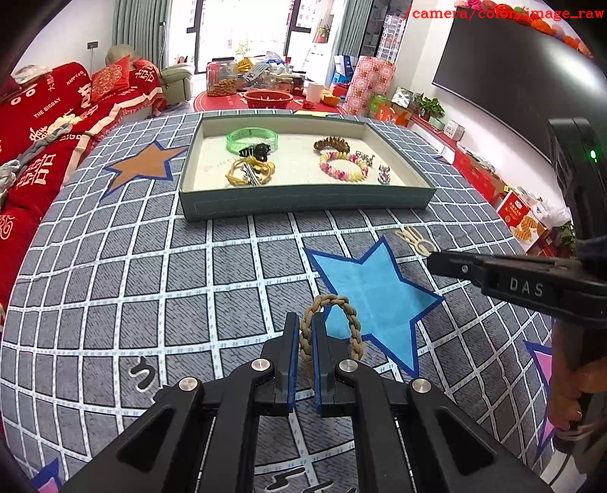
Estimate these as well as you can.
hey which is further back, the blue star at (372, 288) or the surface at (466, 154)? the surface at (466, 154)
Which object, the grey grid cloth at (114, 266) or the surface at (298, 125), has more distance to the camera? the surface at (298, 125)
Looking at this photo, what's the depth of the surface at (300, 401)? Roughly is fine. ~13 cm
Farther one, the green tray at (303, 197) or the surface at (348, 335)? the green tray at (303, 197)
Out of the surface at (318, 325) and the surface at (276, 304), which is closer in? the surface at (318, 325)
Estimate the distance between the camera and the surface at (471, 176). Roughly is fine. ~126 cm
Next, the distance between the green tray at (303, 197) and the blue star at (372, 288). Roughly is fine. ~10 cm
